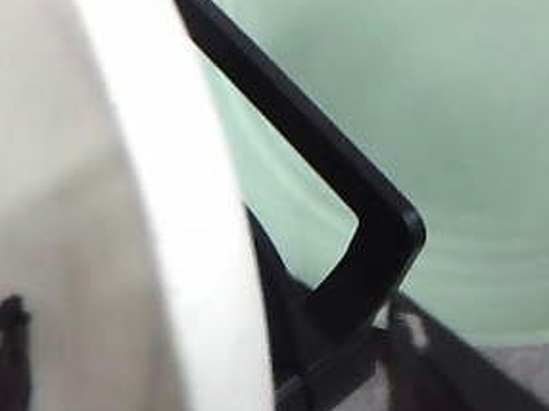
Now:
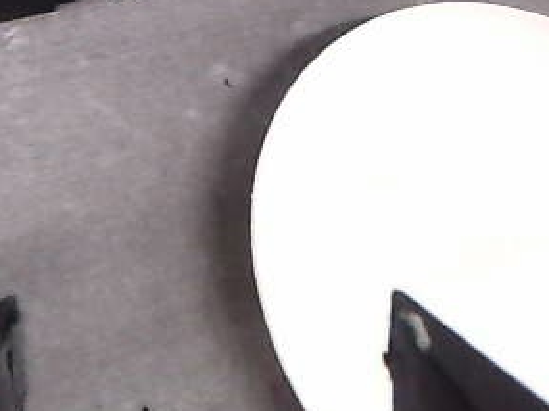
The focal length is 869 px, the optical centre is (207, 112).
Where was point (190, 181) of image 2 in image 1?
out of view
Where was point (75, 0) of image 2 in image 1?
out of view
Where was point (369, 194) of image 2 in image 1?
out of view
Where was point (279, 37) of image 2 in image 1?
out of view
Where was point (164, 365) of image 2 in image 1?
out of view
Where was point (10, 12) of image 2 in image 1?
out of view
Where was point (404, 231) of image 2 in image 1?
out of view
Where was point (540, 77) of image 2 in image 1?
out of view
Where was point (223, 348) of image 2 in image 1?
out of view
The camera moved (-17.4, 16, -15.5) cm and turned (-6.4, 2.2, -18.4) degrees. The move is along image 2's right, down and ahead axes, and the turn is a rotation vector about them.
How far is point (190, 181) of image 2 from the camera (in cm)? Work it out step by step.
In image 1: out of view, so can't triangulate
Depth by eye ~ 31.4 cm
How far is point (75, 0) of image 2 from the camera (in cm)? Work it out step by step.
In image 1: out of view, so can't triangulate
Depth by eye ~ 33.6 cm
